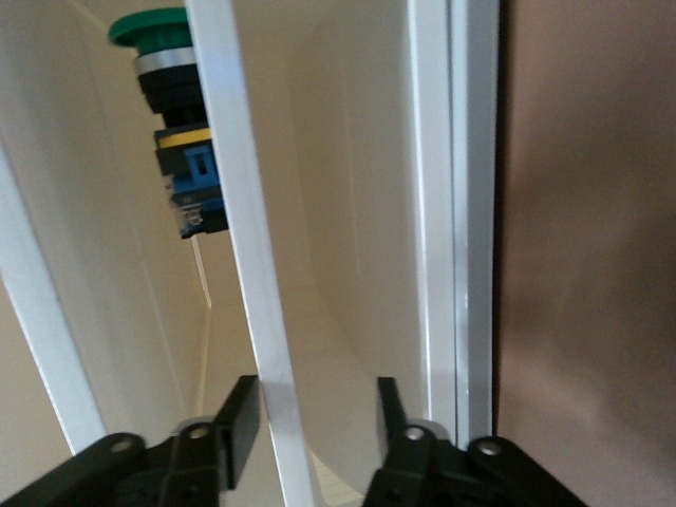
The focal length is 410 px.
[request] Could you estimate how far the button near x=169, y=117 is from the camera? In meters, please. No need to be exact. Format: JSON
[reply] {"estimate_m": 0.15}
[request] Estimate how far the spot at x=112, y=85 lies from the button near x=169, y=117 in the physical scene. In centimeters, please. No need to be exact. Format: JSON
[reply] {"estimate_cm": 11}
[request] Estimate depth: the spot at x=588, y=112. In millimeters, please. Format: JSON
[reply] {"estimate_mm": 108}
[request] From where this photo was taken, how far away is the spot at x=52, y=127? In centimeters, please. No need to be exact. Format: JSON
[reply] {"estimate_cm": 14}
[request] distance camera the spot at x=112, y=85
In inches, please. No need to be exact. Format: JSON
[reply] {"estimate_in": 9}
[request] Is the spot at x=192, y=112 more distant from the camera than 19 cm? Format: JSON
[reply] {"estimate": false}
